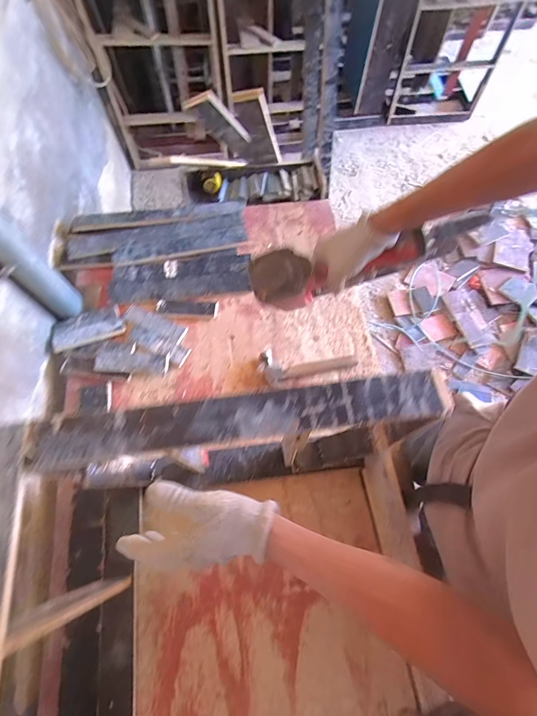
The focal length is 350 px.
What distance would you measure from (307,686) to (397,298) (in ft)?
4.973

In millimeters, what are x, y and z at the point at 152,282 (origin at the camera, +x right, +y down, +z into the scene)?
(-320, -209, 960)

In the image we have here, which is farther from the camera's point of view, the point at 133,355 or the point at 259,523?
the point at 133,355

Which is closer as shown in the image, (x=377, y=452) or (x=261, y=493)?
(x=377, y=452)

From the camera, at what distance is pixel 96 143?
4.881 feet

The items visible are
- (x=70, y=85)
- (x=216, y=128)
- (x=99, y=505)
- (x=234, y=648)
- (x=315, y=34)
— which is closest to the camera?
(x=234, y=648)

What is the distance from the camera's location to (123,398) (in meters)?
0.844

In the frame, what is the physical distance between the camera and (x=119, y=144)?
5.796 ft

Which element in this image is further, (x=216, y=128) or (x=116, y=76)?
(x=116, y=76)

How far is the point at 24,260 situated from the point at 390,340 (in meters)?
1.435

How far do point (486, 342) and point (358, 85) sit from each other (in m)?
1.492

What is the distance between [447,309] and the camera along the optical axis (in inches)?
67.36

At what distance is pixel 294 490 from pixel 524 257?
1.797 meters

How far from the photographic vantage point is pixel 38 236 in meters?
0.926

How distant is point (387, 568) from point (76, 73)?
1.822m

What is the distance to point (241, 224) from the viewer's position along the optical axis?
1053 mm

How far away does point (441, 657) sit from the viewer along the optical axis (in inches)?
12.13

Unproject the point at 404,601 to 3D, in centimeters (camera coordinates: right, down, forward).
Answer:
(13.0, 23.4, 33.3)

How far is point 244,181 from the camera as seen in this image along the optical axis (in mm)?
1152

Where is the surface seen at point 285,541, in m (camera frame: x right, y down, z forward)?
(0.017, 0.187, 0.355)

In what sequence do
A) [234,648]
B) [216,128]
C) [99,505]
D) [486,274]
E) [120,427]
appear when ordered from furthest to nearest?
1. [486,274]
2. [216,128]
3. [99,505]
4. [234,648]
5. [120,427]

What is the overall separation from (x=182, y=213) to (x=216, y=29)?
0.949 meters

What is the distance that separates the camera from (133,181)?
6.249ft
